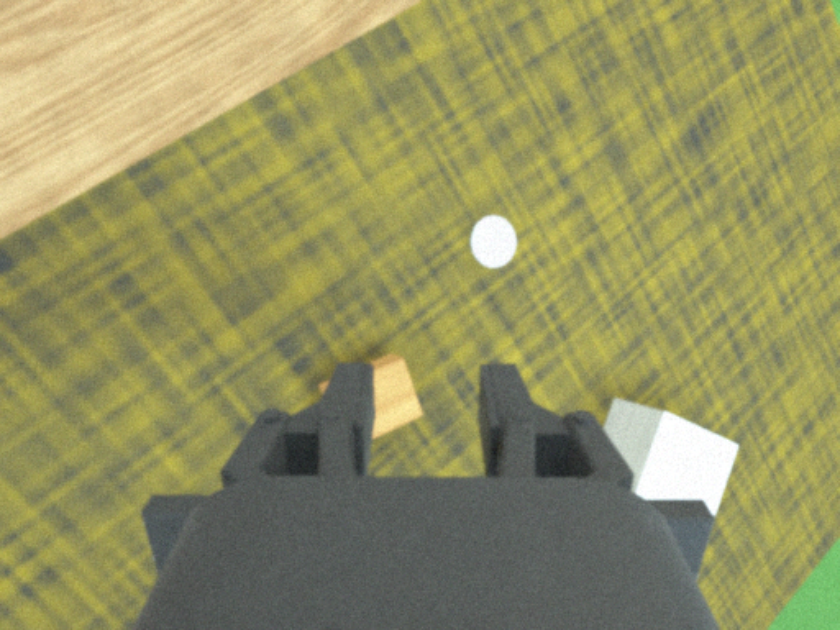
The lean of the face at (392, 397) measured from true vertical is 90°.
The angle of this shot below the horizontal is 67°.
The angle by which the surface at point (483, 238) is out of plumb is 89°.
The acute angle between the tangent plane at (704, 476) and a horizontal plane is 0°.
